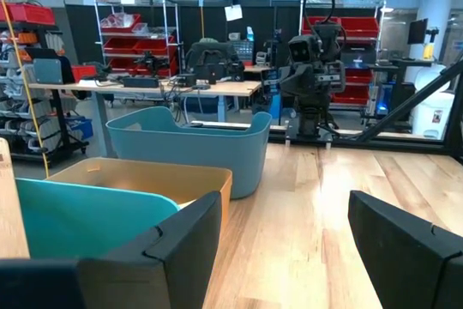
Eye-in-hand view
* **the wooden spatula left/right of gripper:** left
* **distance from camera to the wooden spatula (centimeters):** 22
* **Tool tip up/down in camera frame to the wooden spatula:** down
